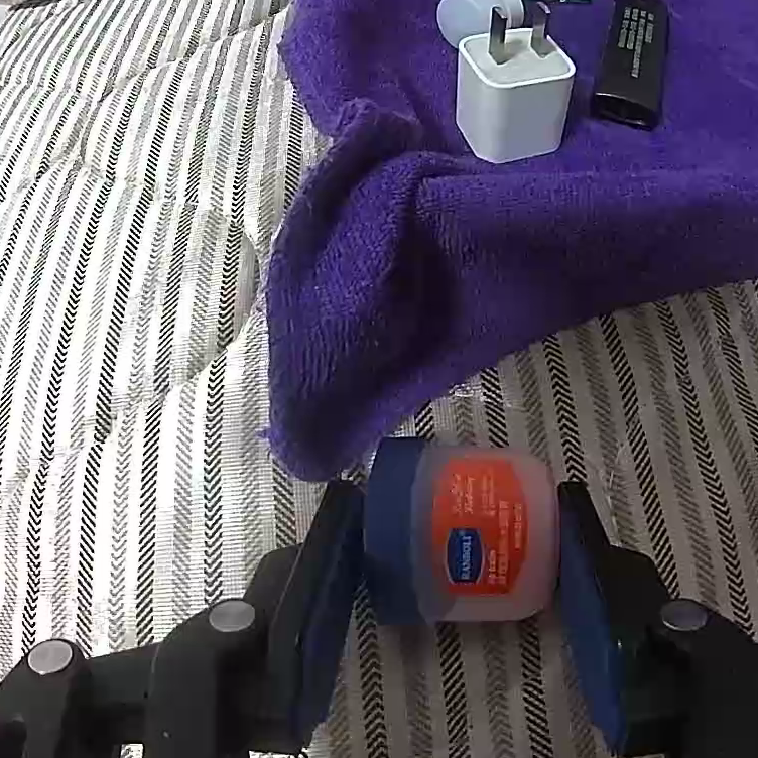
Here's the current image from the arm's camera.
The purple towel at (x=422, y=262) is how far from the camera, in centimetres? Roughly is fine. 12 cm
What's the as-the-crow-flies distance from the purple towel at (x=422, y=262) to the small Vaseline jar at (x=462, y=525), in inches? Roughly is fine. 2 in
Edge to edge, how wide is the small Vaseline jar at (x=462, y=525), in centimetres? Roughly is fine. 3 cm
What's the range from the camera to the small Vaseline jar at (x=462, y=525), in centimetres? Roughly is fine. 10 cm
